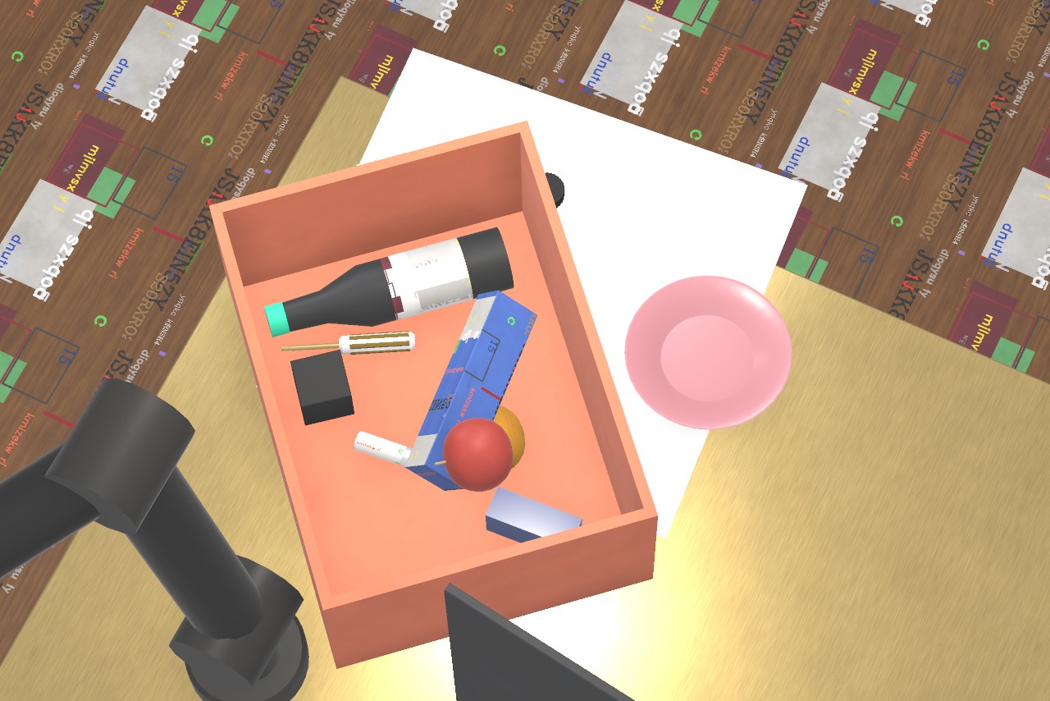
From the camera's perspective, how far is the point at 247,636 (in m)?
2.68

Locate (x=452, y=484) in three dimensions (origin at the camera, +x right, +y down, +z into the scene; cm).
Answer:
(-6.5, 12.0, 279.5)

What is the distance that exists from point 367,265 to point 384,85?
120.4 centimetres

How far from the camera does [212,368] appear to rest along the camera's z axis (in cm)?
293.5

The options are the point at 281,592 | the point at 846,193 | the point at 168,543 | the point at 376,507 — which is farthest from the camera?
the point at 846,193

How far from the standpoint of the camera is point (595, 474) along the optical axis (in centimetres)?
288.5

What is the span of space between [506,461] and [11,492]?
503 mm

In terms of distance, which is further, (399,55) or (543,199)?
(399,55)

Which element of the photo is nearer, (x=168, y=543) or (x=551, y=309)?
(x=168, y=543)

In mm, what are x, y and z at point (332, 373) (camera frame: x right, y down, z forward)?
(-178, 22, 2876)

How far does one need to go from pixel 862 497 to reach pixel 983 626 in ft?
0.54

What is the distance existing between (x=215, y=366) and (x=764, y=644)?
579mm

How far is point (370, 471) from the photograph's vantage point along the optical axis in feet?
9.48

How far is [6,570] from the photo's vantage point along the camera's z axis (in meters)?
2.44

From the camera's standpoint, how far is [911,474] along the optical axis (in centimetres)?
288.5

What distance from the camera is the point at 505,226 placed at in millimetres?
2985

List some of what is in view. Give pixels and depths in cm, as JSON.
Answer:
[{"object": "plate", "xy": [708, 352], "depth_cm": 293.0}, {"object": "block", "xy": [322, 387], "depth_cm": 287.1}]

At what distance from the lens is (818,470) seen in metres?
2.89
